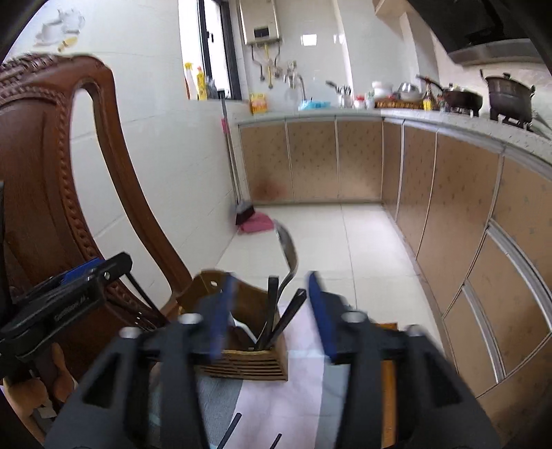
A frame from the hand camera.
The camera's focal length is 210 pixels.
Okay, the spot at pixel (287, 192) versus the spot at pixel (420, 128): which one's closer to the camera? The spot at pixel (420, 128)
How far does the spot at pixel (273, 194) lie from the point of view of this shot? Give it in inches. 74.1 inches
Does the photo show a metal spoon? Yep
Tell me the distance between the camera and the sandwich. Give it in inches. Sandwich not visible
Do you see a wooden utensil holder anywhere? Yep
